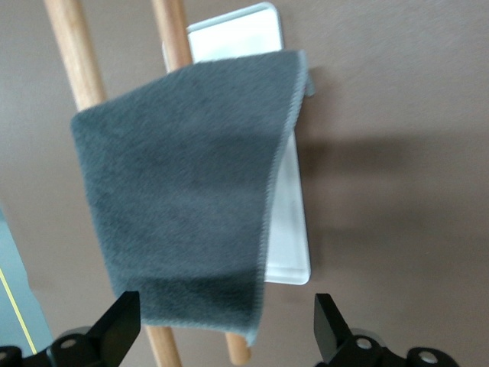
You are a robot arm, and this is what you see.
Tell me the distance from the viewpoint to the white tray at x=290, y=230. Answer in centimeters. 27.1
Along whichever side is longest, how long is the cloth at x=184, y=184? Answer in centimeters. 14.4
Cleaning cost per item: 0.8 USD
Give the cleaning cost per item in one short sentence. The cleaning cost is 0.8 USD per item.
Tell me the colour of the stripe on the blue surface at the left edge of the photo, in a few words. Bright yellow
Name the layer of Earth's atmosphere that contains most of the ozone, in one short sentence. Most of the ozone is in the stratosphere.
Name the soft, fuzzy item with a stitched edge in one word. Cloth
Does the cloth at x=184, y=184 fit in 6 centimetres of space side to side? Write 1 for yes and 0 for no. 0
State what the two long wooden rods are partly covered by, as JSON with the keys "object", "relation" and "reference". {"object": "wooden rods", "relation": "under", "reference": "cloth"}
